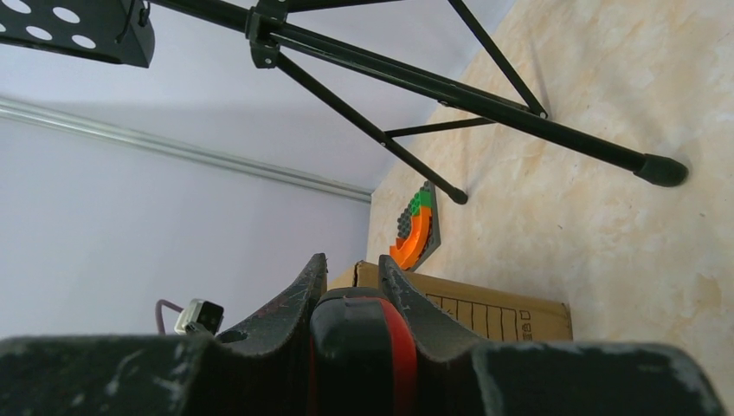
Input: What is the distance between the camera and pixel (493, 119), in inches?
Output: 10.4 in or so.
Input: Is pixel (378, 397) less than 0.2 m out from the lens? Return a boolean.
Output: true
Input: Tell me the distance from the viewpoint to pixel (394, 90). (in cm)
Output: It's roughly 70.5 cm from the lens.
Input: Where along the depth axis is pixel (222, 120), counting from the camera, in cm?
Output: 82.9 cm.
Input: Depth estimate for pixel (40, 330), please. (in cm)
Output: About 68.5 cm.
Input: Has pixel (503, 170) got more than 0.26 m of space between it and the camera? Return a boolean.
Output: true
